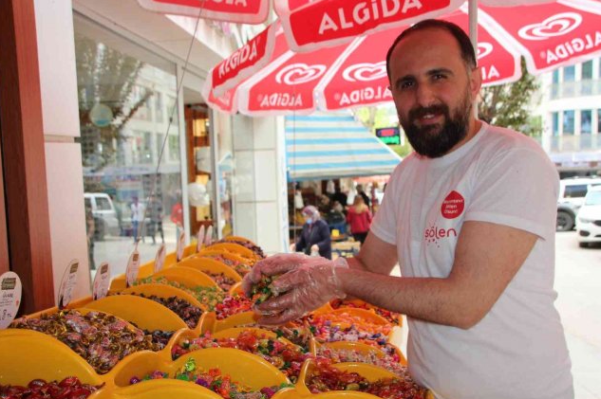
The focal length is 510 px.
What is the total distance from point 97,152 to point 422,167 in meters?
4.04

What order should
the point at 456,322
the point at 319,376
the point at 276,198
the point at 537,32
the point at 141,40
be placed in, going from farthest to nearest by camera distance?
the point at 276,198 > the point at 141,40 > the point at 537,32 > the point at 319,376 > the point at 456,322

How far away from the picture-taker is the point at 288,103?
18.3 feet

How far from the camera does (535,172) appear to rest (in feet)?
4.90

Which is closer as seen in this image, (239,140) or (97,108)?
(97,108)

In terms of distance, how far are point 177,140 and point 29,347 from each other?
5404mm

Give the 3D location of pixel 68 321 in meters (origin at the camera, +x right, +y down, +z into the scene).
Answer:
(-0.89, 0.47, 1.96)

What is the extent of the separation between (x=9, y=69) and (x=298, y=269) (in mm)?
1520

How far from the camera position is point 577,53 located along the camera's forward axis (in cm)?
424

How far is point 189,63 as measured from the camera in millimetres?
7445

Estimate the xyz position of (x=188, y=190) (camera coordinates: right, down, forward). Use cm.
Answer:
(-183, -15, 831)

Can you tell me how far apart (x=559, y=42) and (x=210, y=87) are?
3.00 m

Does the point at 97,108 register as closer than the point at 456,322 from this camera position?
No

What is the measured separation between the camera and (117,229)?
5341 millimetres

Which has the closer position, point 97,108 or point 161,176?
point 97,108

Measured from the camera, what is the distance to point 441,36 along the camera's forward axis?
1.68m

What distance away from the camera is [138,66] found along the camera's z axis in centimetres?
589

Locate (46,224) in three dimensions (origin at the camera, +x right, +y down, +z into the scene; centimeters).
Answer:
(-118, 11, 235)

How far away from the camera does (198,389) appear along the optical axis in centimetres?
145

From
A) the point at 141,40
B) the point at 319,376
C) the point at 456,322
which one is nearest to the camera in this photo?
the point at 456,322

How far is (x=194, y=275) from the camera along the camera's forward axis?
134 inches

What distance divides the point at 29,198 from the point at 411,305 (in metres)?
1.71

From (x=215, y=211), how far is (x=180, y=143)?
103 inches
